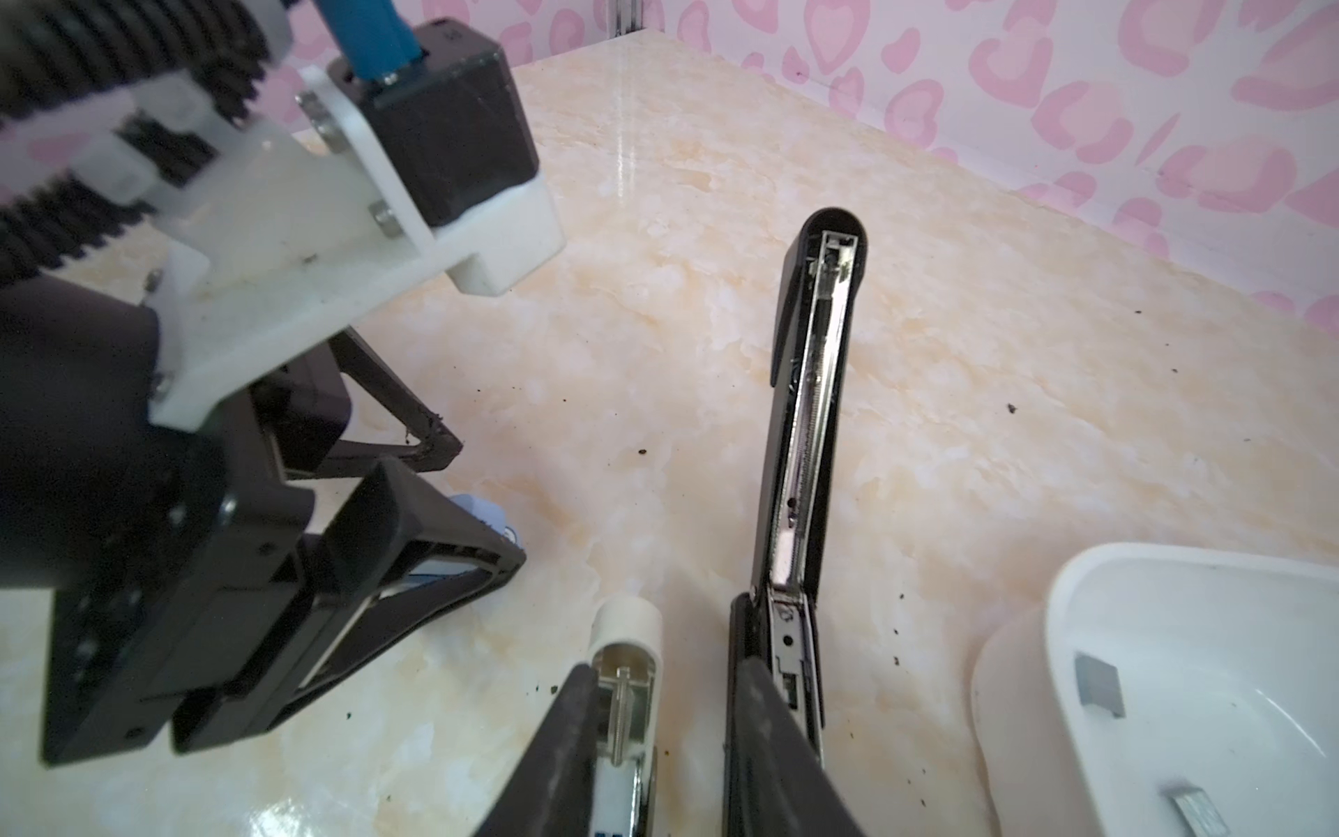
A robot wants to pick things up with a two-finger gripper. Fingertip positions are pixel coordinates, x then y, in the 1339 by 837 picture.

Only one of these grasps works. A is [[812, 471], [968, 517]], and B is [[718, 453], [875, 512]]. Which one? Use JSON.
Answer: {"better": "B", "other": "finger_hits_object"}

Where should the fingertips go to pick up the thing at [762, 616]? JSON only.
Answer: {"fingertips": [[740, 475], [853, 494]]}

